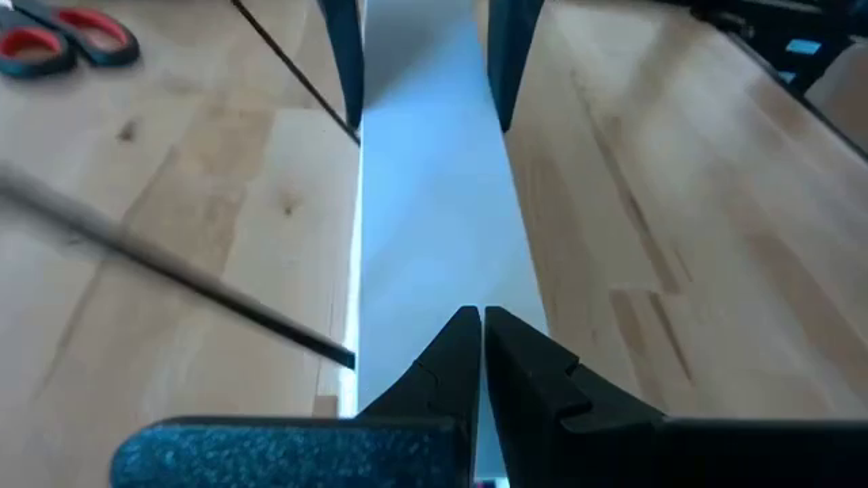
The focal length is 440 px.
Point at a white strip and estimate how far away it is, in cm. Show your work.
Position in the image: (444, 241)
Opposite edges: (362, 204), (517, 204)
Size in pixels = 517 − 362 = 155 px
True size ≈ 4.8 cm
Distance = focal length × true size ÷ size in pixels = 440 × 4.8 ÷ 155 = 13.6 cm
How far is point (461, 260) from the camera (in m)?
0.12
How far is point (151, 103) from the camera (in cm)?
25.2
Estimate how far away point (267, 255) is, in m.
0.20
